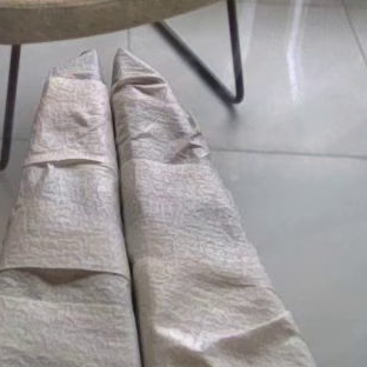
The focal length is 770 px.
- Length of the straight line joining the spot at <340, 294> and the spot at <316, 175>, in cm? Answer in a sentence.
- It's about 27 cm.
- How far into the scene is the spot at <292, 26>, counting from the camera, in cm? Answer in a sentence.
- I'd say 191 cm.
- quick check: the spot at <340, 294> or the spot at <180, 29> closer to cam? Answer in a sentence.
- That would be the spot at <340, 294>.
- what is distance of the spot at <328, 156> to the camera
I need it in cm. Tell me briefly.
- Approximately 164 cm.
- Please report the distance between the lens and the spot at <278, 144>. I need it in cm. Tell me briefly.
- 164 cm, roughly.
